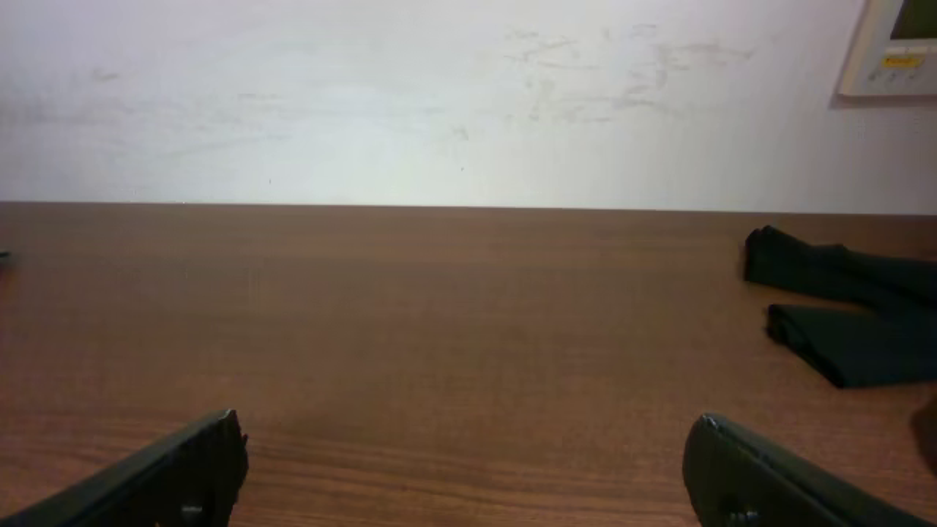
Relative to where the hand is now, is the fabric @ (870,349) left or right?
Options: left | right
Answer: right
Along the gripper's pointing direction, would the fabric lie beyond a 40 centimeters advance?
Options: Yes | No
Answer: No
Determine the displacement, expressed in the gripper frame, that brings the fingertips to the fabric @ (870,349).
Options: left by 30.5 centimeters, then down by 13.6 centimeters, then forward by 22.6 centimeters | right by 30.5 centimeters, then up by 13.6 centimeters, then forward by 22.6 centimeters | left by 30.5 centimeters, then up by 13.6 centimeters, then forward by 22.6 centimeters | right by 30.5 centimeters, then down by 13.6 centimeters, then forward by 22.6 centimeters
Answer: right by 30.5 centimeters, then down by 13.6 centimeters, then forward by 22.6 centimeters
